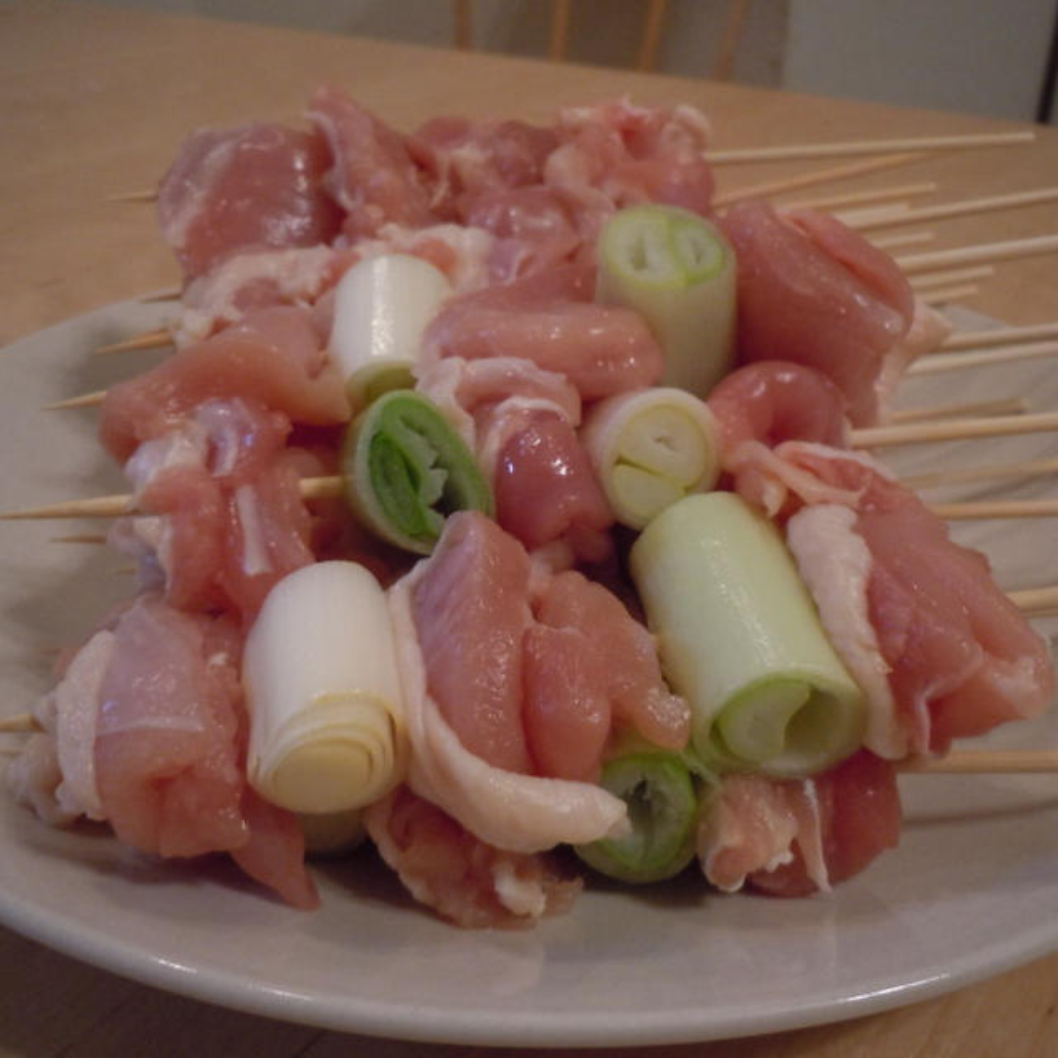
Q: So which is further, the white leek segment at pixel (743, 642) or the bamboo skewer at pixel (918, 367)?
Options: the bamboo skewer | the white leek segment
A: the bamboo skewer
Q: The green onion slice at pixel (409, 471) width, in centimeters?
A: 2.0 centimeters
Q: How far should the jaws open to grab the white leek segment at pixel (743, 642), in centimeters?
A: 2.1 centimeters
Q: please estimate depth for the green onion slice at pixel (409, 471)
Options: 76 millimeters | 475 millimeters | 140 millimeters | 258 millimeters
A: 258 millimeters
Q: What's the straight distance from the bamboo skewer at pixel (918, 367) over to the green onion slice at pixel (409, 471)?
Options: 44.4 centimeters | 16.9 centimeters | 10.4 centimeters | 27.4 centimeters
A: 10.4 centimeters
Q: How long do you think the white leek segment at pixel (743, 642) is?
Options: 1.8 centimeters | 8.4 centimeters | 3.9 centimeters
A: 3.9 centimeters
